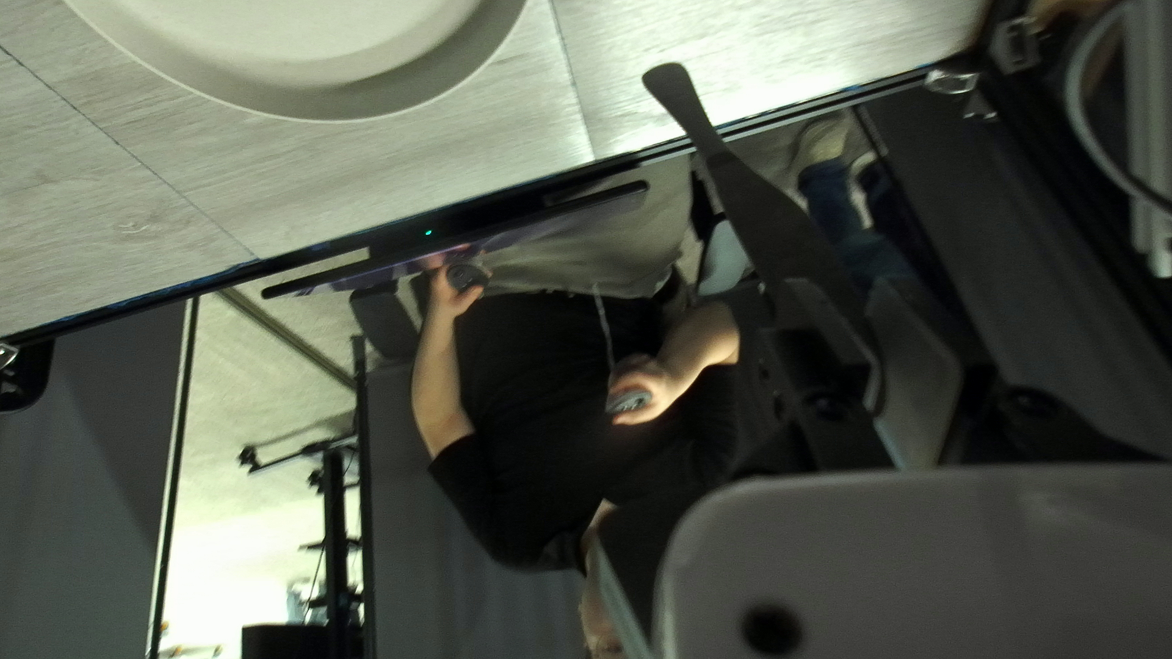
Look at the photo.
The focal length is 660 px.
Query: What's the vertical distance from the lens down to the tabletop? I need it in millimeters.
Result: 386 mm.
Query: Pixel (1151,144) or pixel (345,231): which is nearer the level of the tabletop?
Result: Pixel (345,231).
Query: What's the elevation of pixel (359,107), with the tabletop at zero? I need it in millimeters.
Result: 19 mm.
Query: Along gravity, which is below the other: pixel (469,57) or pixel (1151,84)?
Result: Pixel (469,57).
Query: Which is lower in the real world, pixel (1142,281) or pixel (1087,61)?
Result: Pixel (1087,61).
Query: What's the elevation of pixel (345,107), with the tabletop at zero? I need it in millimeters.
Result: 18 mm.
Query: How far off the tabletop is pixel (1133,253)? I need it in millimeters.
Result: 209 mm.
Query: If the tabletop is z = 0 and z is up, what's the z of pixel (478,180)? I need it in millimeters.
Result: 0 mm.
